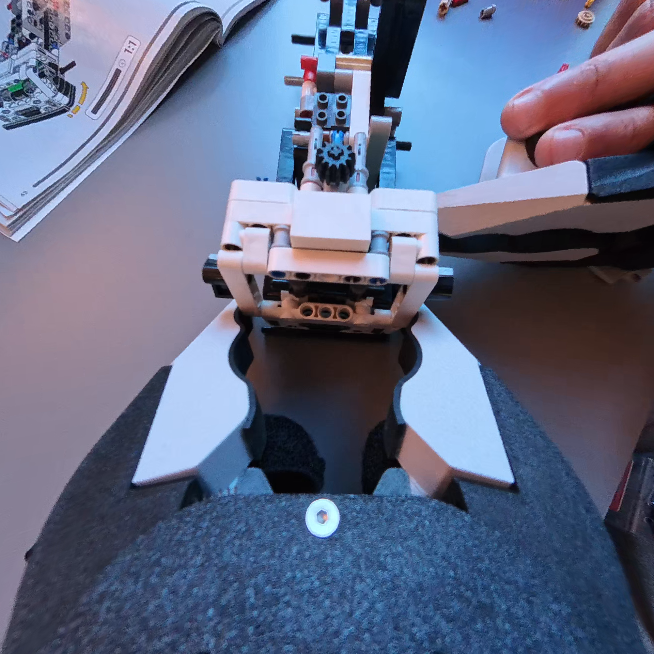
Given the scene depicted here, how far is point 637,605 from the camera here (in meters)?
0.12

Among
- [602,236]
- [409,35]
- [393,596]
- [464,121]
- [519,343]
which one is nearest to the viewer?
[393,596]

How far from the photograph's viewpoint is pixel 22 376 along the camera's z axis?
0.450 ft

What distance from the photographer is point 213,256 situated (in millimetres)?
104

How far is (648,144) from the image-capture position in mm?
93

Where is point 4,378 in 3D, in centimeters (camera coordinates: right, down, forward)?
(-16.0, 2.6, 13.7)

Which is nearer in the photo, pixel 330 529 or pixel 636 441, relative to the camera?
pixel 330 529

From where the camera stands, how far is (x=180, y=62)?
17.9 centimetres

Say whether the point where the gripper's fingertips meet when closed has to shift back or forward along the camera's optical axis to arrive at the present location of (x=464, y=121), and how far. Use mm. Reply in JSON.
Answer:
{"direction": "forward", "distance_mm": 34}

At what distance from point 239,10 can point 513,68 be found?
20.0 centimetres

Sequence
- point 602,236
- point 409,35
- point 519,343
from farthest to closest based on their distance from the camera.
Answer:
point 519,343
point 602,236
point 409,35

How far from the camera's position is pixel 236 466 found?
6.9cm

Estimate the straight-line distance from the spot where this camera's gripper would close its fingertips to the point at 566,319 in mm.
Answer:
135

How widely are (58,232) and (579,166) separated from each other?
0.811ft

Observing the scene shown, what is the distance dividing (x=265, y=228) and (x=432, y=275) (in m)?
0.06

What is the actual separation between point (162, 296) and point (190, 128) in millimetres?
115

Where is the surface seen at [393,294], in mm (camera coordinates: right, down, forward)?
(28, -14, 115)

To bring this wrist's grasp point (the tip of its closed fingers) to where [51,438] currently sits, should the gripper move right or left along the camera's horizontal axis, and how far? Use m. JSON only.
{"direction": "left", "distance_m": 0.131}

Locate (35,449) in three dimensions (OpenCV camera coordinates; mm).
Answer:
(-137, 58, 130)

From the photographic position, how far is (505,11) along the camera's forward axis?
213mm

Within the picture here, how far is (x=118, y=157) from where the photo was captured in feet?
0.56

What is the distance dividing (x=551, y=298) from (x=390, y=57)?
145mm

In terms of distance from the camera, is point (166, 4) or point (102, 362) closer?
point (102, 362)

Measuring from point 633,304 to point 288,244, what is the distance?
0.20 metres

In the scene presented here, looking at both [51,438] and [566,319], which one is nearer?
[51,438]

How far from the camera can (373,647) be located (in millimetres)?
37

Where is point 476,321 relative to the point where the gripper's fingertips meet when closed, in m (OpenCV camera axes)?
(0.083, 0.011, 0.000)
